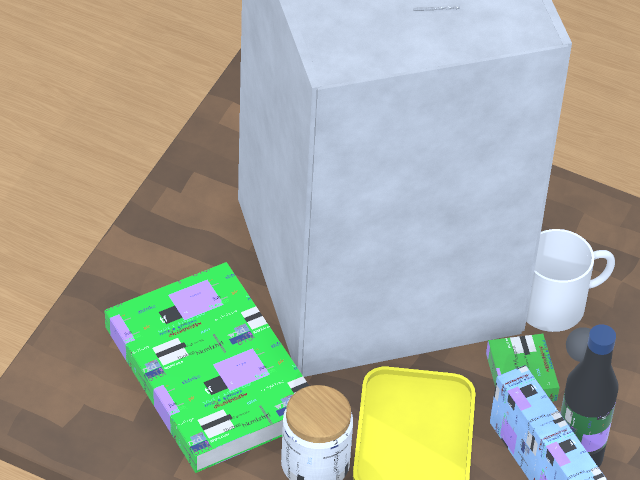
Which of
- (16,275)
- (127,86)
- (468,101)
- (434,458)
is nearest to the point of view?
(468,101)

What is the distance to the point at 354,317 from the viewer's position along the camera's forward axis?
291.8cm

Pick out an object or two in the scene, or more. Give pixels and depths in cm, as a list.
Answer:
- book (207, 364): 294.5 cm
- bottle (592, 393): 279.0 cm

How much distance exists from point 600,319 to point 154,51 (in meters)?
1.695

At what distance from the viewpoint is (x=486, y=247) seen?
2884 millimetres

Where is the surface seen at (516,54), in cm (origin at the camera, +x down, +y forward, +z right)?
(-20.0, 264.1, 21.2)

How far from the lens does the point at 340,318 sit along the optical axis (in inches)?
114.64

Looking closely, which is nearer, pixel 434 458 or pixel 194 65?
pixel 434 458

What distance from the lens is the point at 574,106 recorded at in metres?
4.503

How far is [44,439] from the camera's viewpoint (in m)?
2.907

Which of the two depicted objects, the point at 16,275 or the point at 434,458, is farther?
the point at 16,275

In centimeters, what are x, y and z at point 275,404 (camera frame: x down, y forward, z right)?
(19.5, 291.1, -5.3)

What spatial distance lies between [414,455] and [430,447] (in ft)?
0.075

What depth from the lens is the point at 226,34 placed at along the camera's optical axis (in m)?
4.589

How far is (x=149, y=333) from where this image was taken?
2.972m

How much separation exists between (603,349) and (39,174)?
181.4cm

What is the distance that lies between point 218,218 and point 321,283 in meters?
0.327

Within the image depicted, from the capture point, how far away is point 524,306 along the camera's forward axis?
2.995 metres
